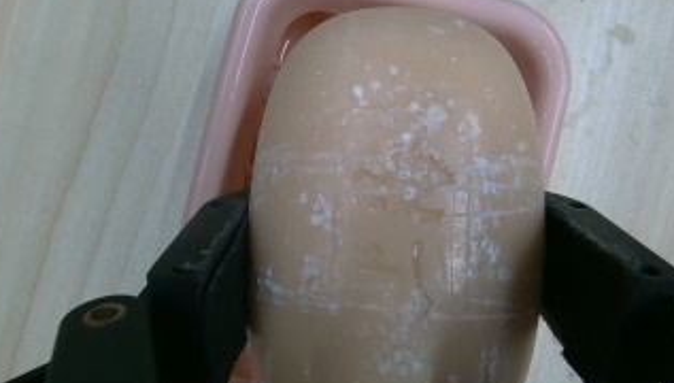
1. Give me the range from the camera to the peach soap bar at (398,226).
73 mm from the camera.
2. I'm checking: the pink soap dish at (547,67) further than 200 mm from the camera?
no
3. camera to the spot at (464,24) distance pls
Around 85 mm.
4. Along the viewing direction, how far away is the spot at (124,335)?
I'd estimate 63 mm.
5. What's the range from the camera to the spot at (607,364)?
I'd say 70 mm.
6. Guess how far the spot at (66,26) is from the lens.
It's about 146 mm away.
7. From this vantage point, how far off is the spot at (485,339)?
Around 75 mm.
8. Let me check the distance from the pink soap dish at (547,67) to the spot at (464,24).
43 mm
